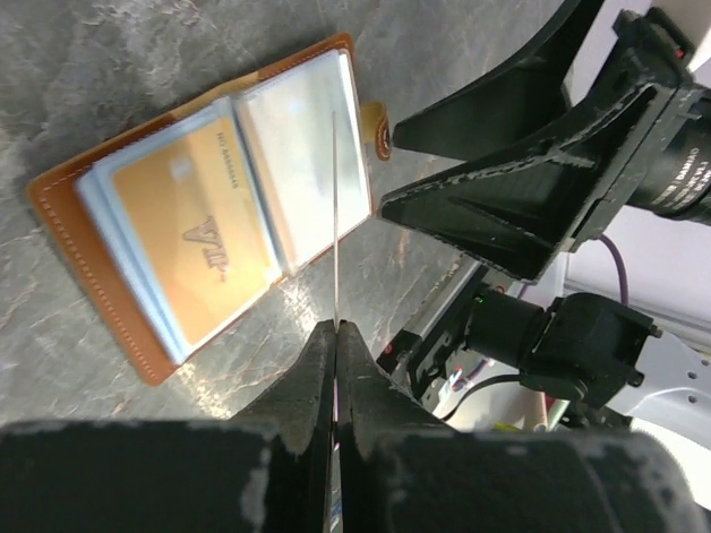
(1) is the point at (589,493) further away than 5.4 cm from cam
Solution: No.
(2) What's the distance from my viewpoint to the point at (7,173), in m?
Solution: 0.148 m.
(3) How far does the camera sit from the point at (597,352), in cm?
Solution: 38.7 cm.
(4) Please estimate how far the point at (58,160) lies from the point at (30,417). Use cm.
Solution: 9.5 cm.
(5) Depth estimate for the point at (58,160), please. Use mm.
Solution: 159 mm.
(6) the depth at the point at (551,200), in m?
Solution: 0.211 m.
